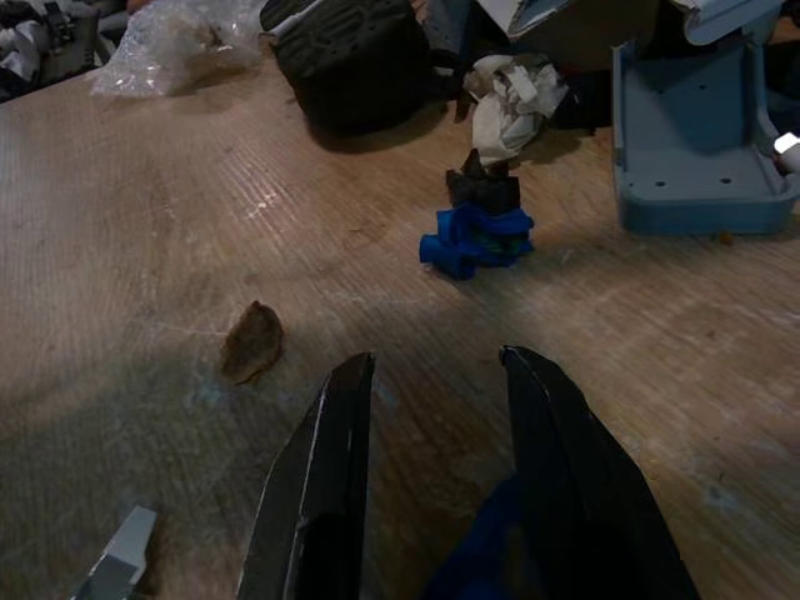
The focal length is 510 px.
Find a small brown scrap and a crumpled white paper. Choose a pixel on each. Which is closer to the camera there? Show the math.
Small brown scrap: at (254, 340), depth ~ 16.1 cm
Crumpled white paper: at (511, 103), depth ~ 18.9 cm
Compare the depths: 16.1 < 18.9
Answer: small brown scrap
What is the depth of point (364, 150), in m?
0.24
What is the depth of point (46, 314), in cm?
21.1
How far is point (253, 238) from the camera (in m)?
0.22
